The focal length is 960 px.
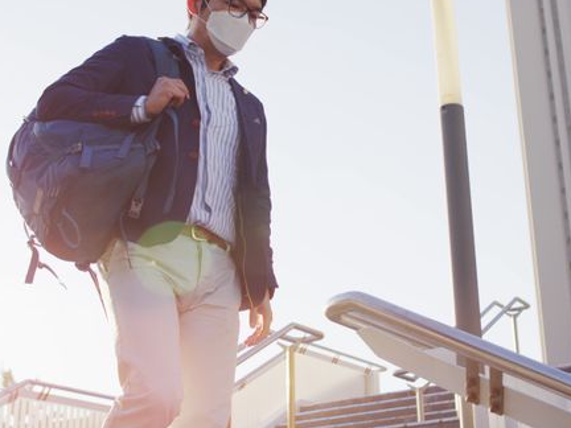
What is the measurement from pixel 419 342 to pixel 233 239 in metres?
0.62

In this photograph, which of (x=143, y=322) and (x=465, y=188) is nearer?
(x=143, y=322)

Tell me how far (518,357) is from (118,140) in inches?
45.9

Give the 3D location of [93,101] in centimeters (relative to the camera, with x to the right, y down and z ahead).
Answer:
(-50, -30, 253)

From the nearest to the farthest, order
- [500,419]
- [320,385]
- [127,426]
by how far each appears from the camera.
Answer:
1. [127,426]
2. [500,419]
3. [320,385]

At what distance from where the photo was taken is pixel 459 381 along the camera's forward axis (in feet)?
9.27

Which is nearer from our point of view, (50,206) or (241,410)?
(50,206)

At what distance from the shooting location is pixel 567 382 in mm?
2352

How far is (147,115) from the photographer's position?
2.55m

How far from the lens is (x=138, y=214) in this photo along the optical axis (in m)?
2.49

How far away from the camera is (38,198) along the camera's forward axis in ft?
7.84

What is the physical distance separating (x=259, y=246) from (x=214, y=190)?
21 cm

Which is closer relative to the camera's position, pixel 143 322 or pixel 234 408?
pixel 143 322

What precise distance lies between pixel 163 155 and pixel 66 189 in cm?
32

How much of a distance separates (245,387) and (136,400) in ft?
26.3

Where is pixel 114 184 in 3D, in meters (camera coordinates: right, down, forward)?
(-0.43, -0.07, 2.42)

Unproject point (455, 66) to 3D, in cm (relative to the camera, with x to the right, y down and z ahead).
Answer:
(120, -104, 675)

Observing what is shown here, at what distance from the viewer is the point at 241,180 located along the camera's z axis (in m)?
2.83

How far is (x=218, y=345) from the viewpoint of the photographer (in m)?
2.59

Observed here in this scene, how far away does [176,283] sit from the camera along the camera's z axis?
2.50m

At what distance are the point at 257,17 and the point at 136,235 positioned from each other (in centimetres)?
87

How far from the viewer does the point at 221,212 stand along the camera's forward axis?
2.71 metres

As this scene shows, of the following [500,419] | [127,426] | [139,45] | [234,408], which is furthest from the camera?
[234,408]
